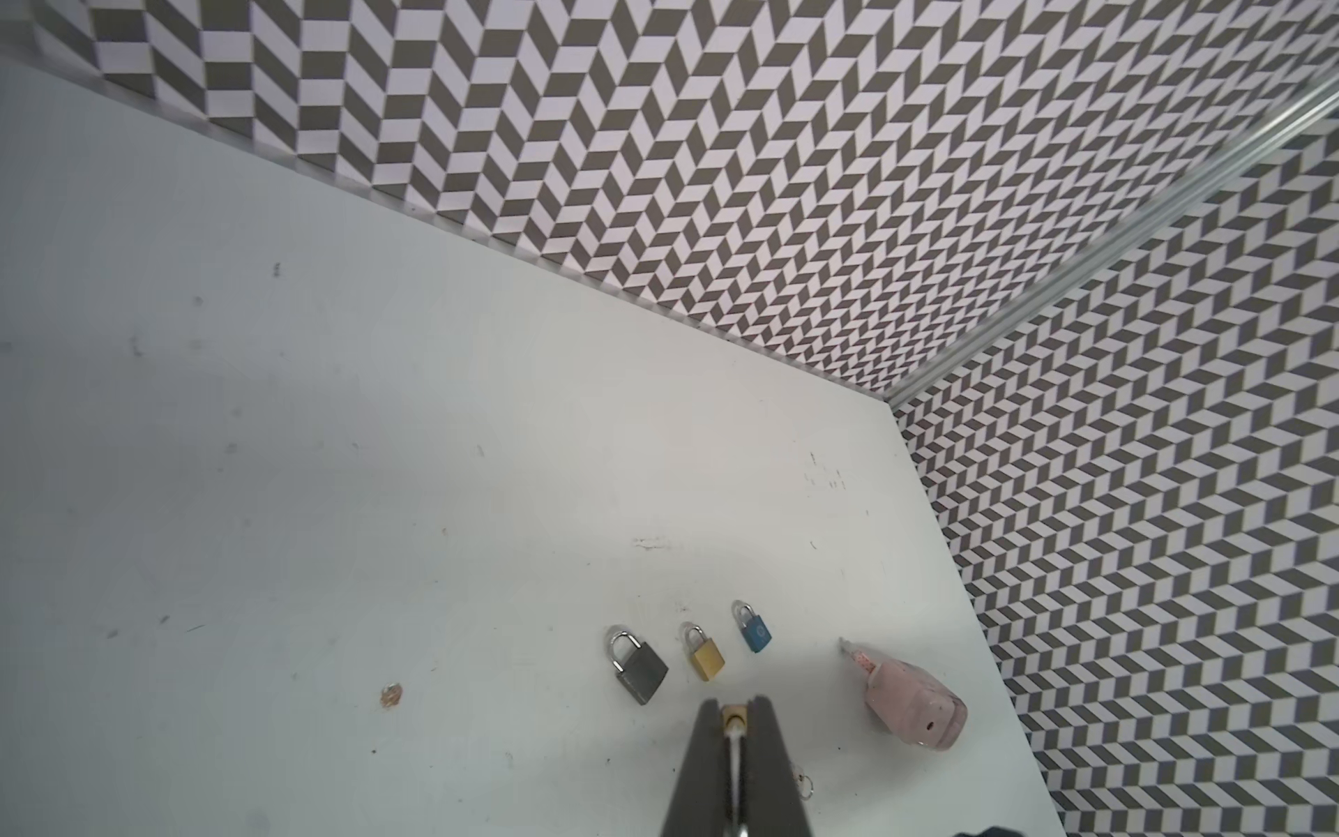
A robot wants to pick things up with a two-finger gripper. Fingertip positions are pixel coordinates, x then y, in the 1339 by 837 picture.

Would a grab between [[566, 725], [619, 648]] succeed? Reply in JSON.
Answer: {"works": false, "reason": "misses"}

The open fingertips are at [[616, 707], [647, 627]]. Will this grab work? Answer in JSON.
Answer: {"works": true}

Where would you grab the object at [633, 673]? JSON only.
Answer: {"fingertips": [[606, 719], [665, 628]]}

